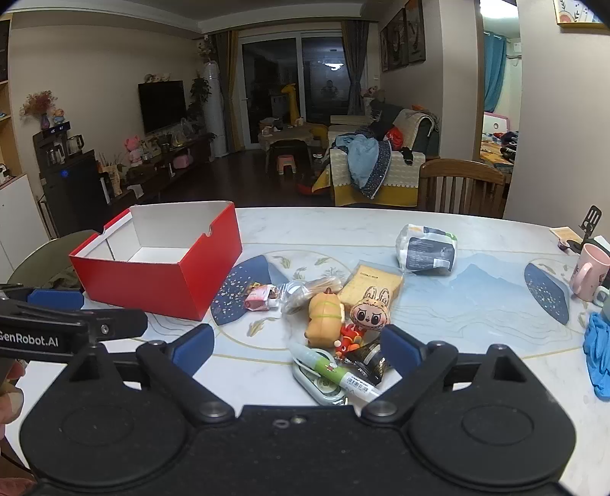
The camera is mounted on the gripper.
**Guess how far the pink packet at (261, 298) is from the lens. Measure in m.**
0.415

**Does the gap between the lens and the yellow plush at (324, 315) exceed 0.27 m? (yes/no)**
yes

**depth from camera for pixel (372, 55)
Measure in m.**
3.717

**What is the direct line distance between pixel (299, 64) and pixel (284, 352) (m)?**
5.085

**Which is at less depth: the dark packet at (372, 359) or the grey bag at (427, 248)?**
dark packet

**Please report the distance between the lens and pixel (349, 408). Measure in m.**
0.058

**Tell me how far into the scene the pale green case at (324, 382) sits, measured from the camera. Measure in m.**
0.304

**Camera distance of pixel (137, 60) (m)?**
2.440

